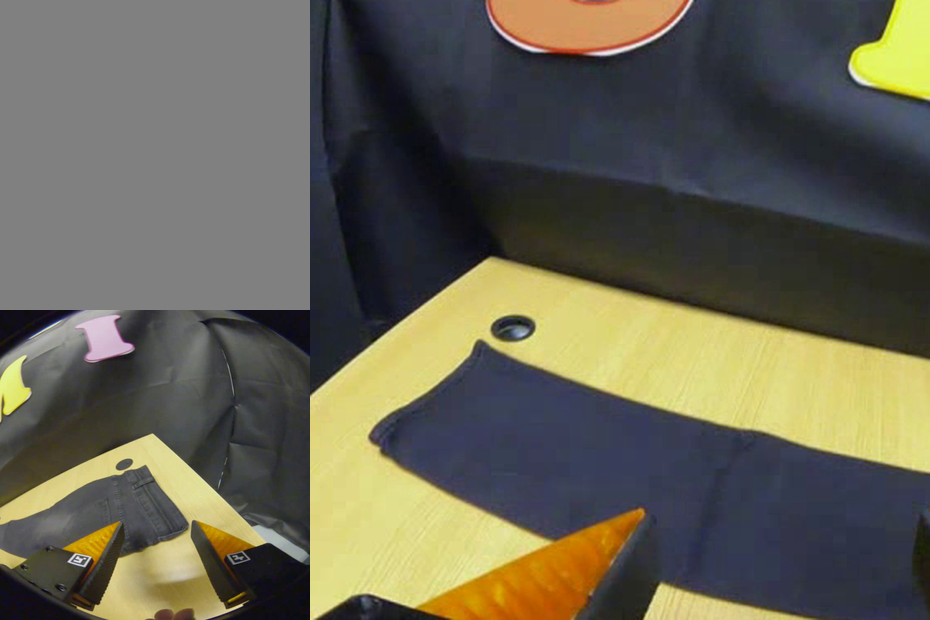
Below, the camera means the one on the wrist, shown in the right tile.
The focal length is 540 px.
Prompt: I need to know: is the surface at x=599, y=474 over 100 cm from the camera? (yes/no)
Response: No.

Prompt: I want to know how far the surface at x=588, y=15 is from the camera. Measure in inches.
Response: Roughly 19.8 in.

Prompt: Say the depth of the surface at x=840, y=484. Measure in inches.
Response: Approximately 16.5 in.

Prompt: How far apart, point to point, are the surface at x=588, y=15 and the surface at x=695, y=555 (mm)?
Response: roughly 598 mm

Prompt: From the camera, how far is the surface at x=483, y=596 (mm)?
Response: 104 mm or so.

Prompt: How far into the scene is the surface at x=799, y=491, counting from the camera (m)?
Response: Approximately 0.416 m.

